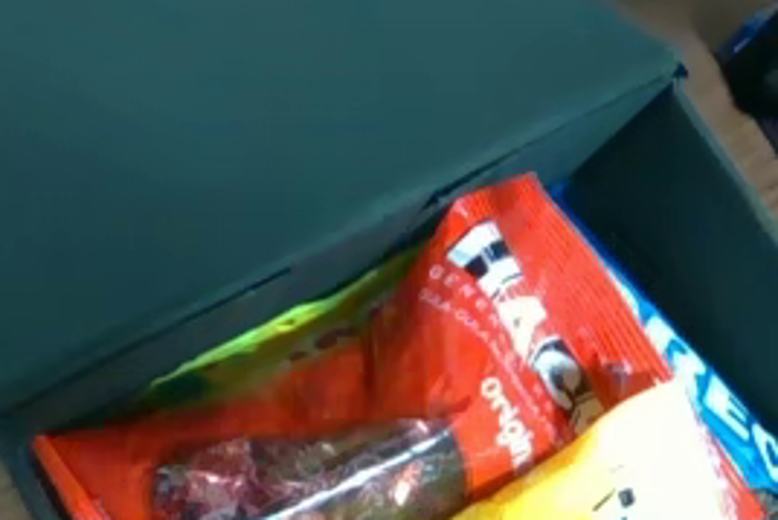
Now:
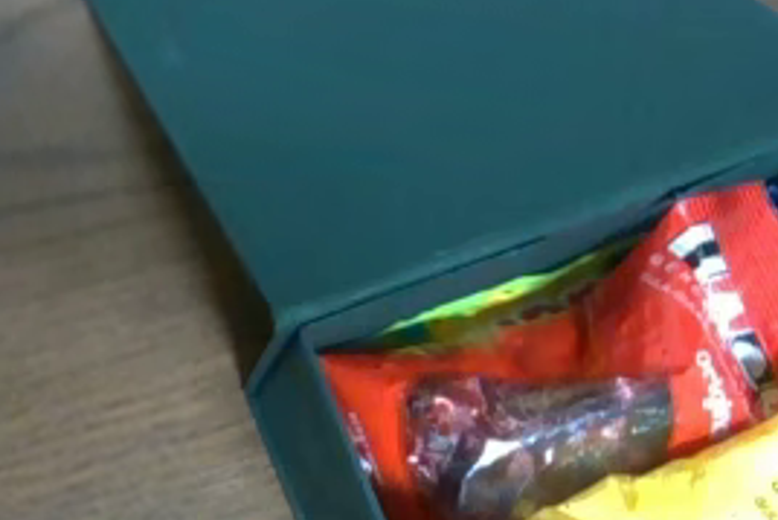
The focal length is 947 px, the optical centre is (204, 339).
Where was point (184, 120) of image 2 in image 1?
out of view
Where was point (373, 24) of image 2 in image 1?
[102, 39]
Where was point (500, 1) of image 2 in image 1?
out of view
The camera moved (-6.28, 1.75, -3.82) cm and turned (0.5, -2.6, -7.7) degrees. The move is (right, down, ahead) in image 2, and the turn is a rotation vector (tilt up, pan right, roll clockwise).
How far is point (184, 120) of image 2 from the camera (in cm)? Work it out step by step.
Match in image 1: out of view, so can't triangulate
Depth by eye ≈ 29.7 cm
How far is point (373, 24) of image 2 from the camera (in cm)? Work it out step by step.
Match in image 1: (102, 39)
Lens distortion: small
Corrected for the turn = (102, 39) rotated by (-0.5, 2.6, 7.7) degrees = (186, 41)
Shift in x = 186 - 373 = -187 px
Pixels from centre = 186 - 204 = -18 px
Depth = (focal length · move right - pixels from centre · move ahead) / shift = (947 · (-6.28) - (-18) · (-3.82)) / (-187) = (-5947.16 - 68.76) / (-187) = -6015.92 / (-187) = 32.2 cm
